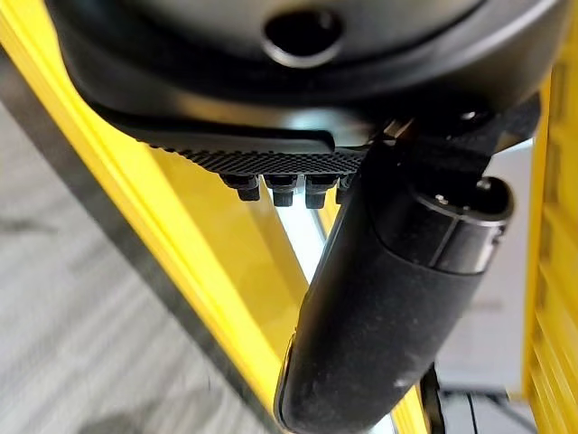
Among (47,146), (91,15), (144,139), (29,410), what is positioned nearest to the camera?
(91,15)

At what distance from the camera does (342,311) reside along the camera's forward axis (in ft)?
0.213

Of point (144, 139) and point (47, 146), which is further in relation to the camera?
point (47, 146)

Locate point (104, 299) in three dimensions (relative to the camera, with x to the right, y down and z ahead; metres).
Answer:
(-0.437, 0.158, 0.606)

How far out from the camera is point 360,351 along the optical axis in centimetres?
6.8

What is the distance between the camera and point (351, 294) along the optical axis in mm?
63

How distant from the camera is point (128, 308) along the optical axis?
65.0 centimetres

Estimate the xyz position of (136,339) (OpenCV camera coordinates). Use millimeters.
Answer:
(-396, 267, 657)

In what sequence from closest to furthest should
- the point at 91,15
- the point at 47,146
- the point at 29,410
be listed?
the point at 91,15, the point at 29,410, the point at 47,146

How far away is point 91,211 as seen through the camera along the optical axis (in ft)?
1.985

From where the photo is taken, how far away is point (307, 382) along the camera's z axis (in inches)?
3.16

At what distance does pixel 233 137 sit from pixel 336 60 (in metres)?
0.030

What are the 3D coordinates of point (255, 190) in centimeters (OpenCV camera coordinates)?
(-3.1, -2.5, 18.1)

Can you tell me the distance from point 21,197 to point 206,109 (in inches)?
26.38

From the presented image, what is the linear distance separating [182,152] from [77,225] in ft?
2.182

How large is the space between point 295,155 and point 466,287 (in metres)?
0.054

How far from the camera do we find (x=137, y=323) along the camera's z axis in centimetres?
66.3

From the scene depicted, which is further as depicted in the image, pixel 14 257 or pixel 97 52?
pixel 14 257

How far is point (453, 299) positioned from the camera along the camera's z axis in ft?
0.200

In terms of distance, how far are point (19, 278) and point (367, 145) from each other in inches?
26.67

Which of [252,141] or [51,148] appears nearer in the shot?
[252,141]

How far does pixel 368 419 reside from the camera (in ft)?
0.261

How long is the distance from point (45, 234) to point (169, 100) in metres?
0.669
